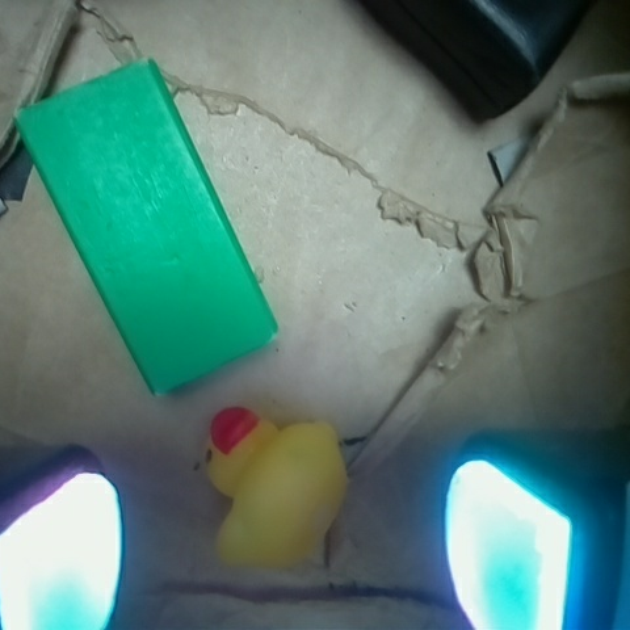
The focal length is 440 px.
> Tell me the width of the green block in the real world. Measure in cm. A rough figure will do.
3
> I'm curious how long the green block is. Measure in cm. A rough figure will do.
6
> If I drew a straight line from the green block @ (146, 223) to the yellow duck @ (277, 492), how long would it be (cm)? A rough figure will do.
6
